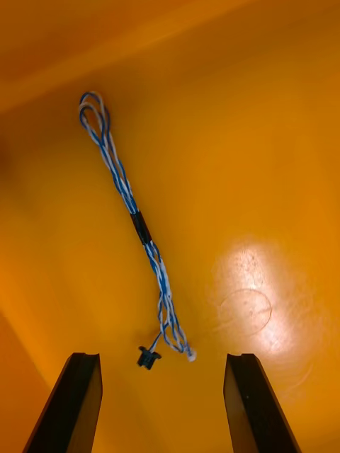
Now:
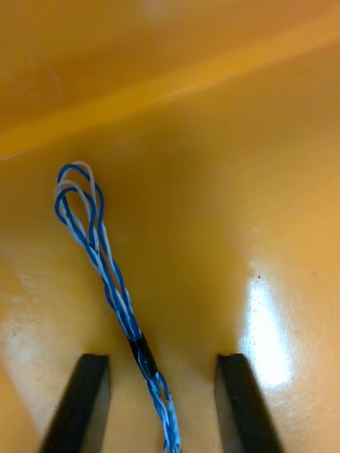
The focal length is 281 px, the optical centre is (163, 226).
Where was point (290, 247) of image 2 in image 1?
[238, 148]
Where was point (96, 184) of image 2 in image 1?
[105, 106]
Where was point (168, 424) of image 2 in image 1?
[161, 278]
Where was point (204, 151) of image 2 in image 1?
[173, 82]
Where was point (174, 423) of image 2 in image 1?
[166, 280]
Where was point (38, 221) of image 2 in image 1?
[68, 135]
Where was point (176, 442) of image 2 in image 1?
[168, 294]
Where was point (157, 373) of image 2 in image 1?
[151, 241]
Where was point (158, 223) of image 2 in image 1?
[146, 133]
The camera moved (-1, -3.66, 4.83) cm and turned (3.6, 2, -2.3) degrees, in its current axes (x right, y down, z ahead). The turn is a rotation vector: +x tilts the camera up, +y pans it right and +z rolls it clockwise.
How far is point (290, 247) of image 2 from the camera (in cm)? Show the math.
Match in image 1: (238, 148)
Lens distortion: small
Without the rotation = (238, 148) rotated by (-3.6, -2, 2.3) degrees = (229, 170)
Disparity in y = 170 - 247 = -77 px
Pixels from centre = 170 - 226 = -56 px
Depth = (focal length · move down - pixels from centre · move ahead) / disparity = (281 · (-3.66) - (-56) · 4.83) / (-77) = (-1028.46 - (-270.48)) / (-77) = -757.98 / (-77) = 9.8 cm
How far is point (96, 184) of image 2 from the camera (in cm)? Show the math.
Match in image 1: (105, 106)
Lens distortion: small
Without the rotation = (105, 106) rotated by (-3.6, -2, 2.3) degrees = (101, 123)
Disparity in y = 123 - 184 = -61 px
Pixels from centre = 123 - 226 = -103 px
Depth = (focal length · move down - pixels from centre · move ahead) / disparity = (281 · (-3.66) - (-103) · 4.83) / (-61) = (-1028.46 - (-497.49)) / (-61) = -530.97 / (-61) = 8.7 cm
